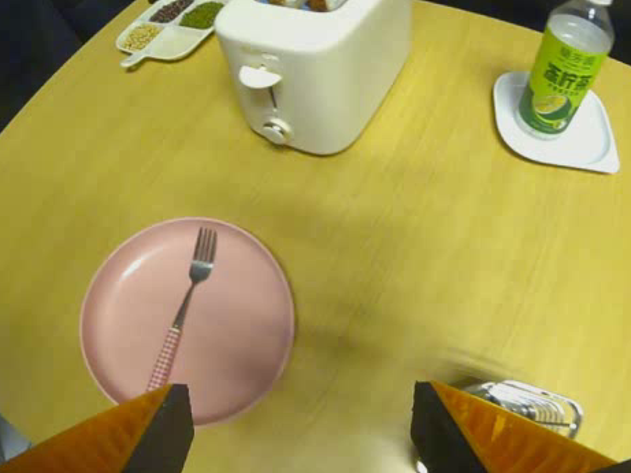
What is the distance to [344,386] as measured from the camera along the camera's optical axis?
347 millimetres

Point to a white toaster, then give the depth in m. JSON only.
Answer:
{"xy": [314, 62], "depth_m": 0.320}

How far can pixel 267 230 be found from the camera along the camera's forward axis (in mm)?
422

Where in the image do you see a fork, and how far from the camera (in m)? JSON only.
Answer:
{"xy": [184, 309], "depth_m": 0.387}

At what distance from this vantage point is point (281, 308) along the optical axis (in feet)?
1.223

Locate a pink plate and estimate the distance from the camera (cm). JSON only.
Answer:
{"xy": [240, 334], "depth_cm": 37.1}

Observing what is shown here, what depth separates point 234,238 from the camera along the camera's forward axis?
15.80 inches

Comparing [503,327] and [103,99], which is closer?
[503,327]

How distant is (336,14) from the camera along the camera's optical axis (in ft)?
1.049

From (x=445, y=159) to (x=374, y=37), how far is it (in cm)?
15.6

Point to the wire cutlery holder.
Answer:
(529, 406)

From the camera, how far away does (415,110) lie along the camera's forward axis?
46.9 centimetres

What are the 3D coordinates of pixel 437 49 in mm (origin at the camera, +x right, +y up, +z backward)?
(157, 273, -515)

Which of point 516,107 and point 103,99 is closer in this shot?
point 516,107

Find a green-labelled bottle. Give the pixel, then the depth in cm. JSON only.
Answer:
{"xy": [567, 62], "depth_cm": 32.0}

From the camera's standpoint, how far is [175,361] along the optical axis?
14.43 inches

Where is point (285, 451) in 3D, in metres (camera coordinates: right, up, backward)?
(-0.024, -0.201, -0.326)

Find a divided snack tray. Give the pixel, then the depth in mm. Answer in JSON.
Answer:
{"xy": [170, 25], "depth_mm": 589}

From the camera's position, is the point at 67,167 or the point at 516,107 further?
the point at 67,167

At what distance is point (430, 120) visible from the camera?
46.0 cm

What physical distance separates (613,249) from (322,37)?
1.122 ft

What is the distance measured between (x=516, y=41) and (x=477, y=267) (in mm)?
380

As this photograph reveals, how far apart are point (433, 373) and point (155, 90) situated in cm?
50.4
